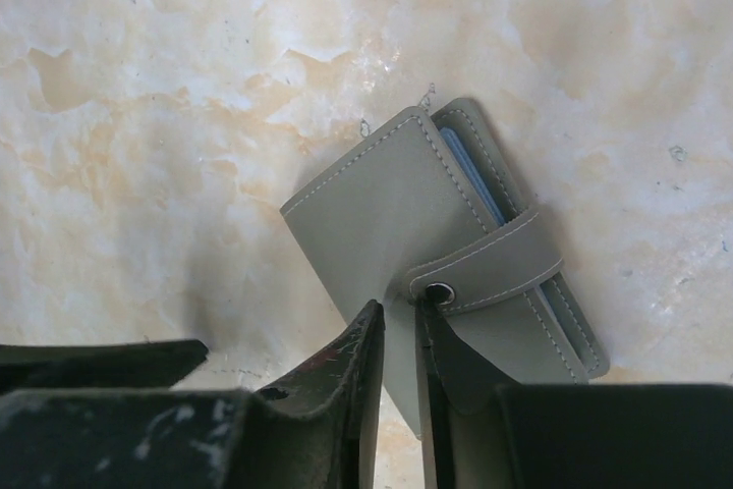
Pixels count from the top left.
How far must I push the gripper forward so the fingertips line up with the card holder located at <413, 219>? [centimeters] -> 2.2 cm
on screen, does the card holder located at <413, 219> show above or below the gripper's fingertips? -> above
